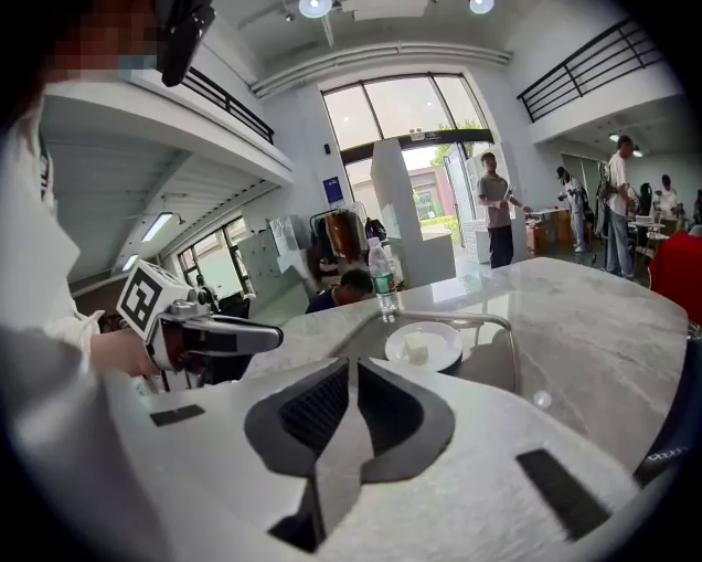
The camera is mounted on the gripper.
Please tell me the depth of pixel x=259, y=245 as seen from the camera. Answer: 2.96 meters
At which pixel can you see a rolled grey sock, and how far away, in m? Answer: Not visible
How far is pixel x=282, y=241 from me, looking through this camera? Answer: 2.90 meters
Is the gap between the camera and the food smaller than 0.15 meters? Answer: No
